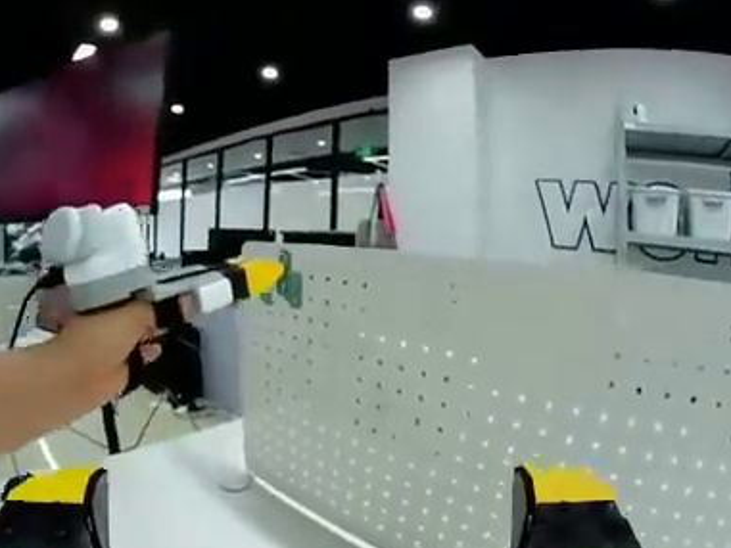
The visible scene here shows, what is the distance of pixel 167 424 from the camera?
2.193 metres

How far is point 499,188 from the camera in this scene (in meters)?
2.725

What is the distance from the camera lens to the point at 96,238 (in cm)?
23.0

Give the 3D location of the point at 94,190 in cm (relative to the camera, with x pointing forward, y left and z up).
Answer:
(61.9, 49.5, 16.1)

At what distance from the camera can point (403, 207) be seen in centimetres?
286.6

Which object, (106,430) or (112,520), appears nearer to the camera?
(112,520)

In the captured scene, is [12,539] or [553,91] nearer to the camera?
[12,539]

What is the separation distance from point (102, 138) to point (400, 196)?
7.888ft

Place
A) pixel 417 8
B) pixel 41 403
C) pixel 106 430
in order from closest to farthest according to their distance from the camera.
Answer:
1. pixel 41 403
2. pixel 106 430
3. pixel 417 8

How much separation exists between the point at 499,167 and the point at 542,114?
510 mm

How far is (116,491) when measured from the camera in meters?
0.456

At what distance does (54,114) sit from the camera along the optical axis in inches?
24.56

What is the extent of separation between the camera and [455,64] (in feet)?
8.354

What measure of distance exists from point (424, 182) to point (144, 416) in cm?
246.6

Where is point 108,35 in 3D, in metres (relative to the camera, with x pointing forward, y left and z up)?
(2.615, 2.198, 2.192)

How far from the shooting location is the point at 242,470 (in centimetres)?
59.0

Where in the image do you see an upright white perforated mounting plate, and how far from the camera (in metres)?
(553, 405), 0.307 metres

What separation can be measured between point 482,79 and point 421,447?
2.824m
